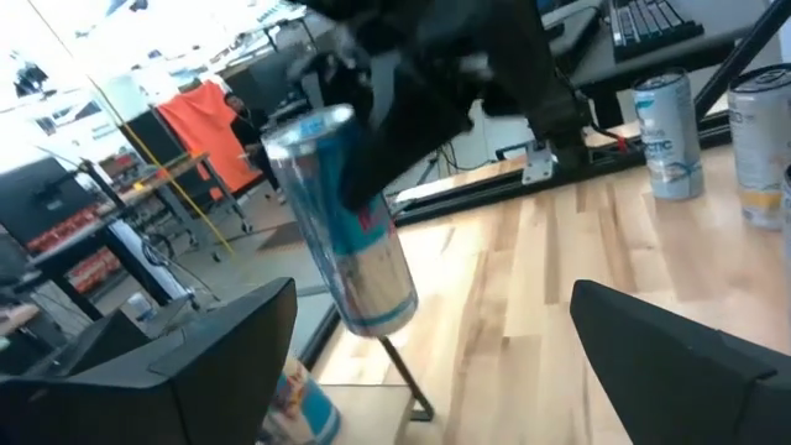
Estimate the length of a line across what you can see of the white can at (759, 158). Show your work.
True span ≈ 15.6 cm
Endpoints: (759, 69), (759, 226)
Apparent span = 226 - 69 = 157 px
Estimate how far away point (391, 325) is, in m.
0.25
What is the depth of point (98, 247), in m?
2.90
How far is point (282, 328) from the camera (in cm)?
9.6
